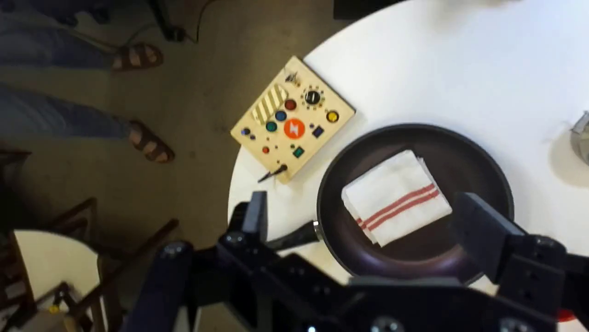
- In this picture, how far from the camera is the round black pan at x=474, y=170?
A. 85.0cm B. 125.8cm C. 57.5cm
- C
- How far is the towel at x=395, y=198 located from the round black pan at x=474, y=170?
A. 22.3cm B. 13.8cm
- B
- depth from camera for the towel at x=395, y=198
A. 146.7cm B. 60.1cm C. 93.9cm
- B
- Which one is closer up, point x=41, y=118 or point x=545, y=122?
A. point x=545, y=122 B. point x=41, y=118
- A
